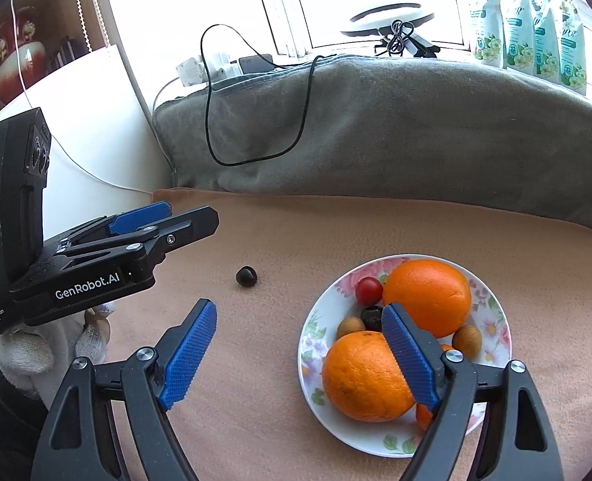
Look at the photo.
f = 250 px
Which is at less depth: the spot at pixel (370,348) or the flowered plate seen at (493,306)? spot at pixel (370,348)
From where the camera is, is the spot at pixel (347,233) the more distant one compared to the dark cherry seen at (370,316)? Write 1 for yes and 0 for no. 1
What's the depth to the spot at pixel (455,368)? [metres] 0.062
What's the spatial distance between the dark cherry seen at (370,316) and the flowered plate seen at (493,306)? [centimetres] 11.4
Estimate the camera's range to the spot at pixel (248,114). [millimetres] 295
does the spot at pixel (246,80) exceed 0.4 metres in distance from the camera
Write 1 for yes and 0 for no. 0
